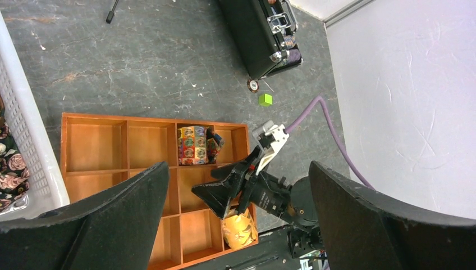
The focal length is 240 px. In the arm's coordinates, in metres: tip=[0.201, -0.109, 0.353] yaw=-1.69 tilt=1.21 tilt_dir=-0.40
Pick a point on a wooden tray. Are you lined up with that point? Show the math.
Wooden tray: at (113, 145)
Where the gripper would land, going straight down: (122, 185)
Error right in the image ≈ -0.021 m
Error up in the image ≈ 0.067 m
Image right, in the arm's axes = (cos(yaw), sin(yaw)) = (cos(-1.69), sin(-1.69)) = (-0.119, -0.993)
Image up, in the arm's axes = (-sin(yaw), cos(yaw)) = (0.993, -0.119)
Move = error right × image right + error up × image up = -0.021 × (-0.119, -0.993) + 0.067 × (0.993, -0.119) = (0.069, 0.013) m
Goal = tip + move = (0.201, -0.109) + (0.069, 0.013) = (0.270, -0.096) m
Distance to move = √(0.069² + 0.013²) = 0.070 m
Lined up (within 0.02 m)? 0.070 ≥ 0.02, so no
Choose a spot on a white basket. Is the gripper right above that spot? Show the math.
White basket: at (46, 197)
Where the gripper would land, going straight down: (122, 185)
Error right in the image ≈ -0.100 m
Error up in the image ≈ -0.018 m
Image right, in the arm's axes = (cos(yaw), sin(yaw)) = (cos(-1.69), sin(-1.69)) = (-0.119, -0.993)
Image up, in the arm's axes = (-sin(yaw), cos(yaw)) = (0.993, -0.119)
Move = error right × image right + error up × image up = -0.100 × (-0.119, -0.993) + (-0.018) × (0.993, -0.119) = (-0.006, 0.101) m
Goal = tip + move = (0.201, -0.109) + (-0.006, 0.101) = (0.195, -0.008) m
Distance to move = √((-0.006)² + 0.101²) = 0.101 m
Lined up (within 0.02 m)? 0.101 ≥ 0.02, so no
